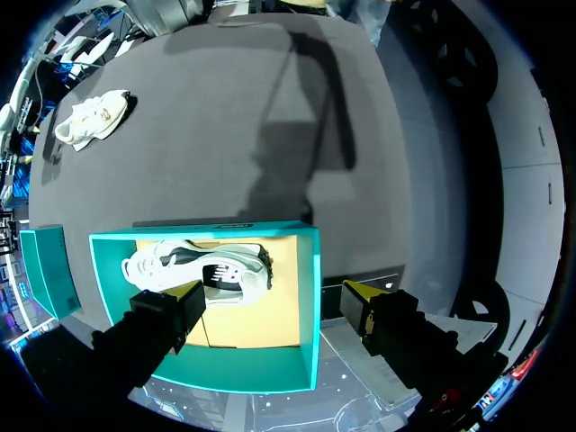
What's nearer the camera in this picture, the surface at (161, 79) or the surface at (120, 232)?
the surface at (120, 232)
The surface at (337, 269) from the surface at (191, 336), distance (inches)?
14.5 inches
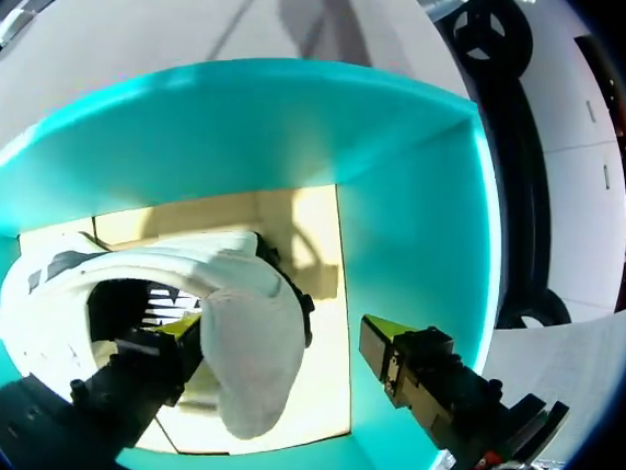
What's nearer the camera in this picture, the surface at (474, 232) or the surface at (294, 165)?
the surface at (474, 232)
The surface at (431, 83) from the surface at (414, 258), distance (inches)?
10.8 inches
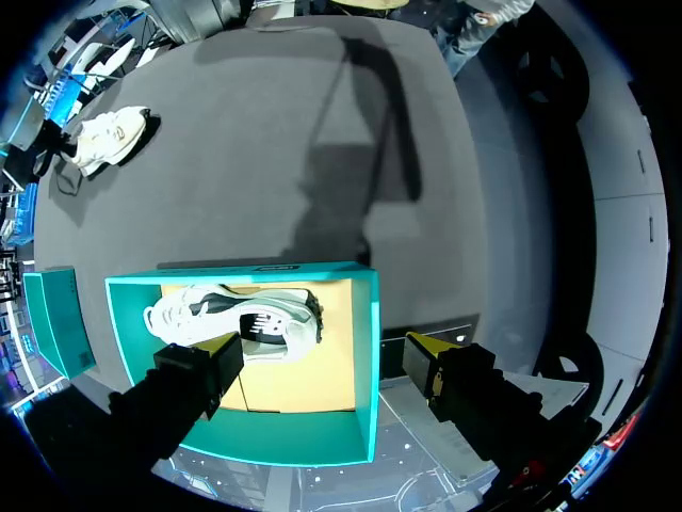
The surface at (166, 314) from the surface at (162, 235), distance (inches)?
6.0 inches
